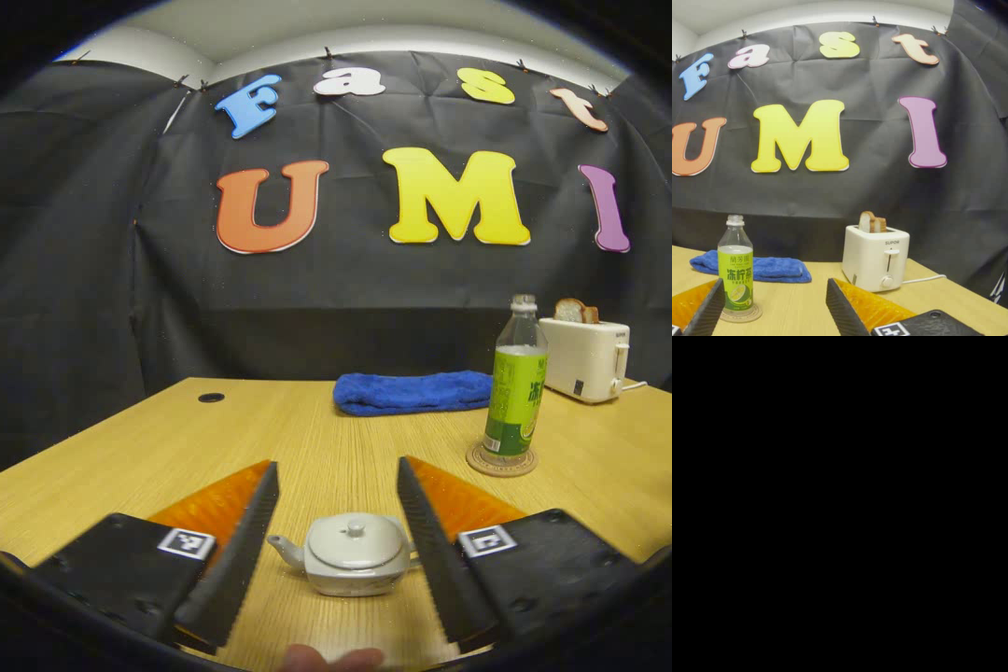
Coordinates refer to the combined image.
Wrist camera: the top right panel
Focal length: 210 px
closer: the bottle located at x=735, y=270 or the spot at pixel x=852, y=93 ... The bottle located at x=735, y=270
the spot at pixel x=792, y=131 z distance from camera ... 75.5 centimeters
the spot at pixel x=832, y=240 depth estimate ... 64.9 centimeters
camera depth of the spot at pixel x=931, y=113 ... 71.6 centimeters
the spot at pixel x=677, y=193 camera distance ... 67.8 centimeters
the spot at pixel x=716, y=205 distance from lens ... 65.9 centimeters
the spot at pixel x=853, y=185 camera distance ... 68.1 centimeters
